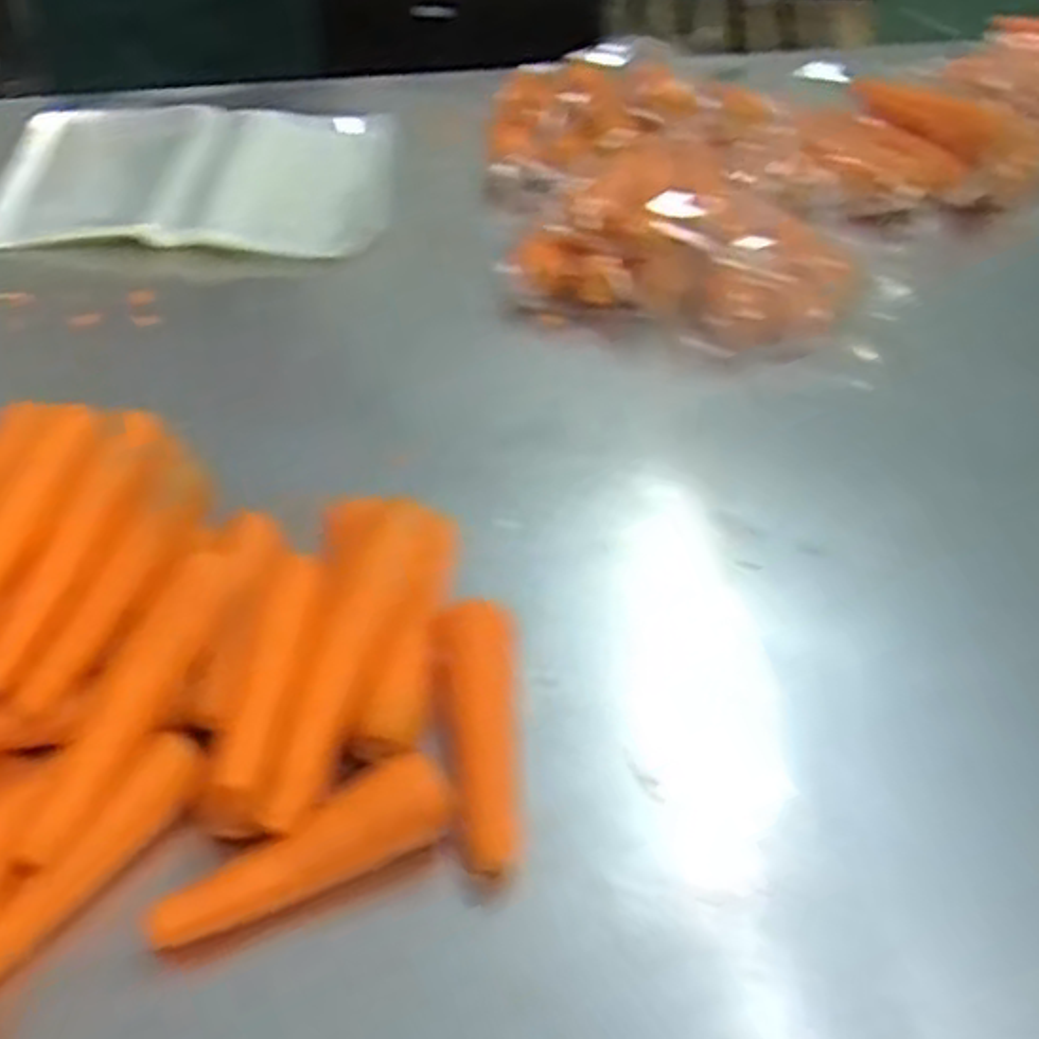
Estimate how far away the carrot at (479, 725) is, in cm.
67.0
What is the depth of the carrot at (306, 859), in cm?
61.8
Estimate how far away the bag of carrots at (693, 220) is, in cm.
100.1
